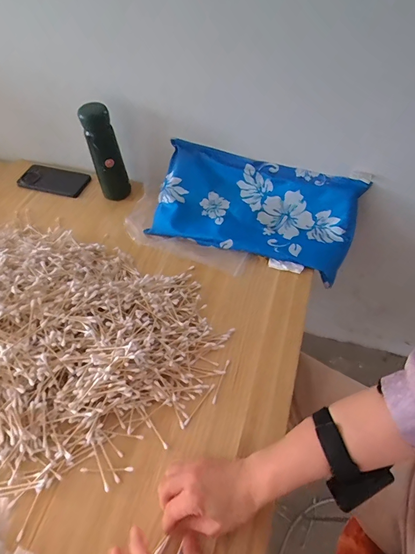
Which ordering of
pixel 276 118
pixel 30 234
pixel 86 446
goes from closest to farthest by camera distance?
pixel 86 446 < pixel 276 118 < pixel 30 234

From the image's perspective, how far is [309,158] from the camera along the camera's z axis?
54.8 cm

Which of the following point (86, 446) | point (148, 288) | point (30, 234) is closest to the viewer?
point (86, 446)

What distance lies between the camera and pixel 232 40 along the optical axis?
435mm

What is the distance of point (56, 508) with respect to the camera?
1.331 feet

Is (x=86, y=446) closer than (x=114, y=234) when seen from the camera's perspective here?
Yes

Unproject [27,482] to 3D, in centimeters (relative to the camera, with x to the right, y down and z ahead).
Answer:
(-22.0, 25.1, 41.2)

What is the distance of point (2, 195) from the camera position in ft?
2.325

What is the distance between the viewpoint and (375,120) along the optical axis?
388 millimetres

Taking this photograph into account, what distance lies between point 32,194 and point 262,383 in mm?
600

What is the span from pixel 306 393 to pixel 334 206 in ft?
1.002

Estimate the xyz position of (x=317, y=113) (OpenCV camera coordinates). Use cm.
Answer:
(14.2, -21.1, 43.6)

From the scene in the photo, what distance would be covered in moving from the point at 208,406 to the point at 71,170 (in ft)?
1.911

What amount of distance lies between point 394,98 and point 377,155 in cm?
14.1

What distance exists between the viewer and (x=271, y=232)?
1.949 feet

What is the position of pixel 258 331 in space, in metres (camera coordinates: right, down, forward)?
(0.079, 0.084, 0.526)

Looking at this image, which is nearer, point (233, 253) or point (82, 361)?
point (82, 361)

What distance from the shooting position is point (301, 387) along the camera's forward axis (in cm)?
52.8

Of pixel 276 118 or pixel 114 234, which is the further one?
pixel 114 234

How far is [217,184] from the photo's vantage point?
61.7 cm

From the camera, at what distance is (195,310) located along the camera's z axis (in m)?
0.540

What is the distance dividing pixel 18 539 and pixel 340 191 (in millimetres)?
640

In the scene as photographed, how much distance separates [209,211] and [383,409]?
0.423m
